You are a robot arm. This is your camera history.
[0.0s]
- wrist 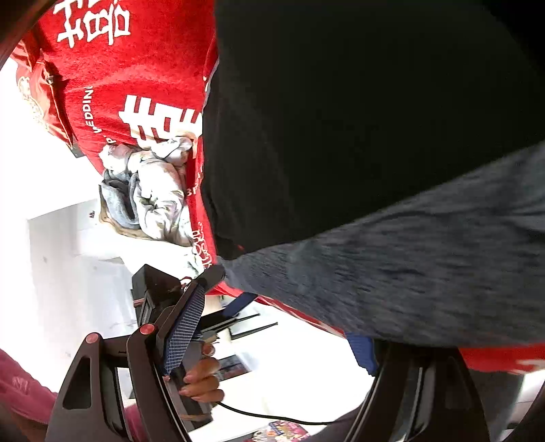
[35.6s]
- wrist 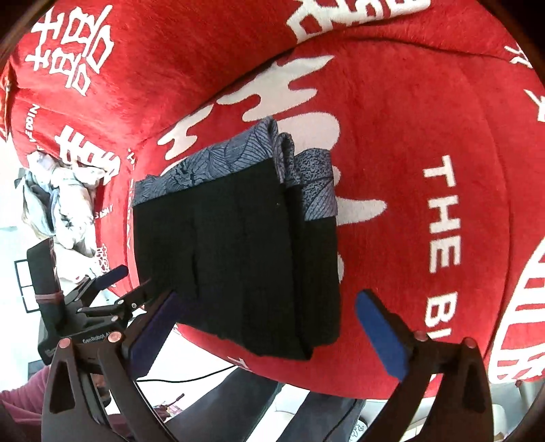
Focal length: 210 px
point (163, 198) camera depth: 8.8 in
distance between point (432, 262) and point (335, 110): 7.1 in
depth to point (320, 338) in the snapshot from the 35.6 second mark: 5.9 in
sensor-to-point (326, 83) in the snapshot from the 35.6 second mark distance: 7.5 in
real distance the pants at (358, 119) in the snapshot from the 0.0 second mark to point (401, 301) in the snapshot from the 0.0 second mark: 2.6 in
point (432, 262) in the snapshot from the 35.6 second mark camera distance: 5.7 in
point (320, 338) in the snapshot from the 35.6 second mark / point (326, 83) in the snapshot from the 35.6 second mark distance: 10.3 in
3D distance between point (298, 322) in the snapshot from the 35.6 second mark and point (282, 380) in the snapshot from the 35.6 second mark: 7.6 in
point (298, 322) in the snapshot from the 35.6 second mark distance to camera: 5.7 in
